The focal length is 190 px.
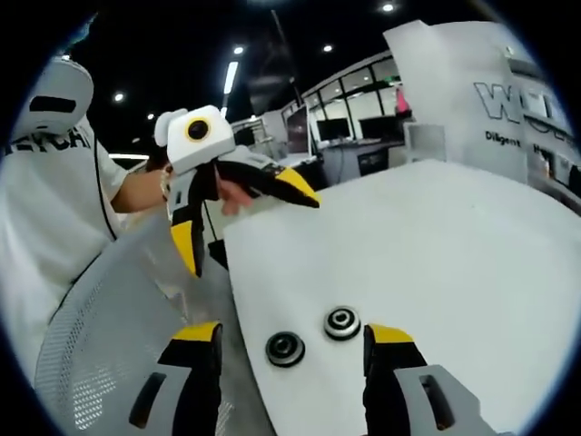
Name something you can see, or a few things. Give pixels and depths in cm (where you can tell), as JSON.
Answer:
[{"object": "wheels", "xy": [286, 347], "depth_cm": 17.7}, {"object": "white mesh chair", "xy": [110, 345]}]

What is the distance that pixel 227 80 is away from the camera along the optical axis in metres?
2.25

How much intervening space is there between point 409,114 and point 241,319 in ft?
8.29

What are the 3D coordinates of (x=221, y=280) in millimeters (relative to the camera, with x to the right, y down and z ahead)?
(-142, 99, 357)

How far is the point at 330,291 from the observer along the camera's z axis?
263 mm

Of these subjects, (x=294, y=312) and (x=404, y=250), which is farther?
(x=404, y=250)

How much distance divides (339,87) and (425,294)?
422.0cm

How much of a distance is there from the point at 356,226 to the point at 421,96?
219.4 cm

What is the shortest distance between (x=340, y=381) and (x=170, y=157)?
11.37 inches

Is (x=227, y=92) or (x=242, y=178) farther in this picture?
(x=227, y=92)

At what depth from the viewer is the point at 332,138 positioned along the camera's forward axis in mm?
2465

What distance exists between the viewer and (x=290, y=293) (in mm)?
277

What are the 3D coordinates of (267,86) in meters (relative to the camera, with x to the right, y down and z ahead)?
(-0.108, -0.611, 0.639)

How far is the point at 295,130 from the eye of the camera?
0.82 metres

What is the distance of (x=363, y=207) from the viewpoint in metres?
0.48

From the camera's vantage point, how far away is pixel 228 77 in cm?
215.8

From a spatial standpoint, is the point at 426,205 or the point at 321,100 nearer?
the point at 426,205

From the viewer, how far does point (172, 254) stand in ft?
0.94
